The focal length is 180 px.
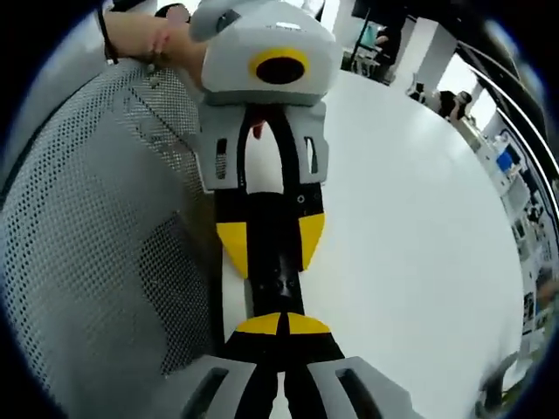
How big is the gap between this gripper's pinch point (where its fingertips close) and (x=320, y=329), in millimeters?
45

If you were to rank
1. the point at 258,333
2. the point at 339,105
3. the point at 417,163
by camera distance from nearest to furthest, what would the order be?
the point at 258,333 < the point at 417,163 < the point at 339,105

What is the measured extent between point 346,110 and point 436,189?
0.789 feet

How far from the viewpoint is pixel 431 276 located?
0.555ft

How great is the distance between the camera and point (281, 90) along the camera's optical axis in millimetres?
89

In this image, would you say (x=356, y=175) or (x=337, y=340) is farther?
(x=356, y=175)

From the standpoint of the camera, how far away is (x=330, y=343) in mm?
70

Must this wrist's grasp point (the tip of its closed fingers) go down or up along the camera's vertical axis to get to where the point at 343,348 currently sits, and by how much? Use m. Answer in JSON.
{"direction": "down", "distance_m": 0.057}

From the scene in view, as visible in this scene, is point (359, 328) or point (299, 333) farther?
point (359, 328)

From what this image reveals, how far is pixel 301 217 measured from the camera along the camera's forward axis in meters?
0.137

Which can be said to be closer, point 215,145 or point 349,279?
point 215,145

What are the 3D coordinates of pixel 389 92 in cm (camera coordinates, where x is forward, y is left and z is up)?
(49.7, -42.6, 51.0)

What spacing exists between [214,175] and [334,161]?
0.550ft

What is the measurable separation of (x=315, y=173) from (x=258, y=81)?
3.05 inches

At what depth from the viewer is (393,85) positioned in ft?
6.740

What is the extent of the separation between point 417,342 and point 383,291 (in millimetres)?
88

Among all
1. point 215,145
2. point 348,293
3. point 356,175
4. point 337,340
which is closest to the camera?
point 215,145

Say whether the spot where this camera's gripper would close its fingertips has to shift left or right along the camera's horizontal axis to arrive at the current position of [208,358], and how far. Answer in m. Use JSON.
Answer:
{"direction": "left", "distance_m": 0.040}

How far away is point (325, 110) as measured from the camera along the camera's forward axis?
0.383 feet

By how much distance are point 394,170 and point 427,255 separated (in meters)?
0.140

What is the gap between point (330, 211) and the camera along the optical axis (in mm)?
191

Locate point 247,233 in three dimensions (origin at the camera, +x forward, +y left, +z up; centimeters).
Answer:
(13.6, 2.5, -0.8)

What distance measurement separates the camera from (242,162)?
0.131m

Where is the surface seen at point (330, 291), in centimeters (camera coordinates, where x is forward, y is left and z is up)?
(15.2, -4.4, -6.2)

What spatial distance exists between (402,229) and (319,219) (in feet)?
0.439

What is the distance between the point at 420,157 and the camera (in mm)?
287

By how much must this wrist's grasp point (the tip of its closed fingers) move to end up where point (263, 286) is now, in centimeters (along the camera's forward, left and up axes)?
(1.1, 2.5, 0.5)
